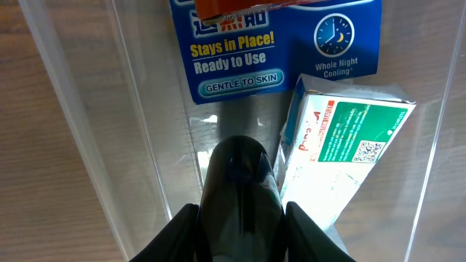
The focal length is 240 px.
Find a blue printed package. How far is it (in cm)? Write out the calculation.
Location: (248, 54)
Endpoints: (180, 52), (378, 52)
Size in the image = 378 - 180 = 198 px
True size ≈ 9.9 cm
Distance = focal length · true size / size in the image = 240 · 9.9 / 198 = 12.0 cm
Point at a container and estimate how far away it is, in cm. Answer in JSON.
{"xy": [148, 135], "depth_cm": 16.7}
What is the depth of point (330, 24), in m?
0.11
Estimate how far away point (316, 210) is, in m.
0.15
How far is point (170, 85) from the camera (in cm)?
15.5
